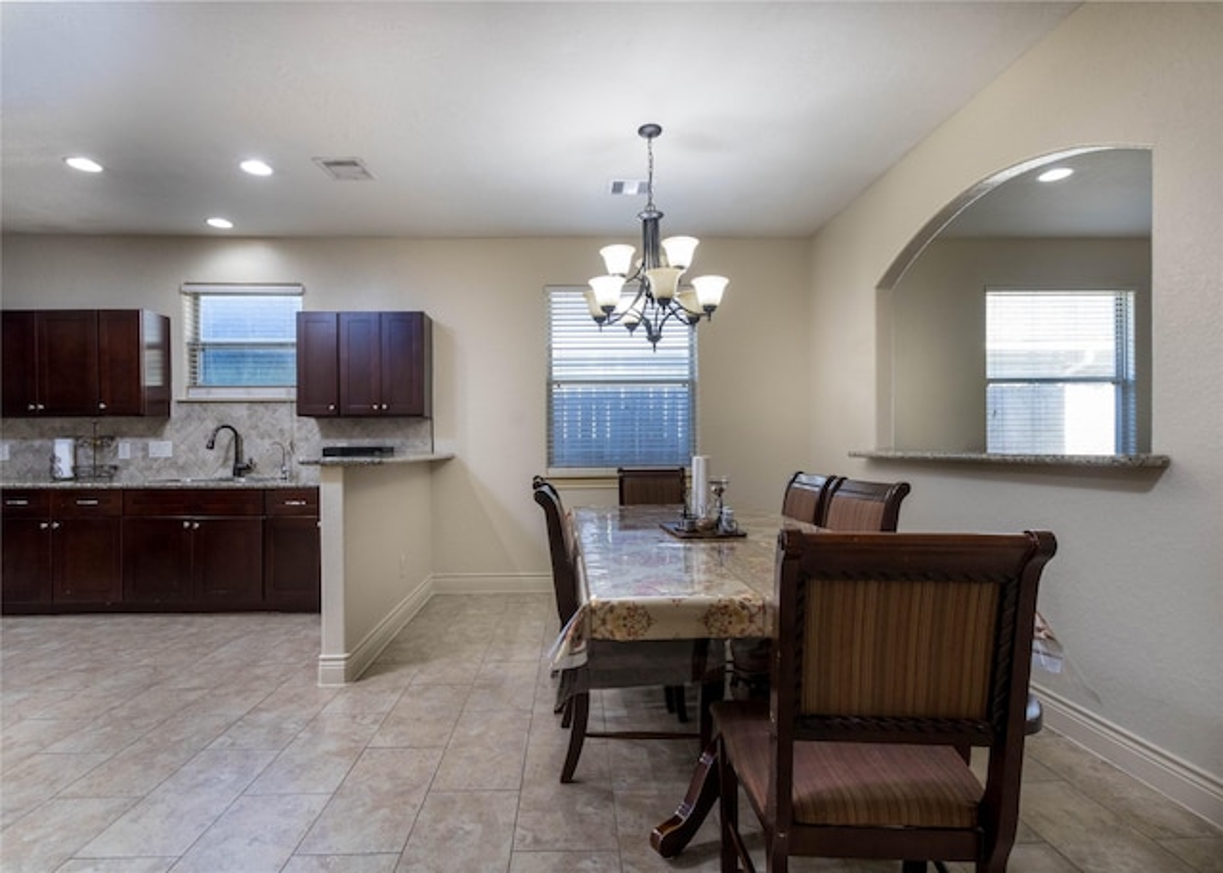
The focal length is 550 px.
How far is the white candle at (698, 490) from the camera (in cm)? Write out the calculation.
Opposite edges: (700, 455), (699, 519)
Real span ~ 25.6 cm
Span in the image = sqrt((700 - 699)**2 + (519 - 455)**2) = 64 px
Distance = focal length * real span / span in the image = 550 * 25.6 / 64 = 220.0 cm
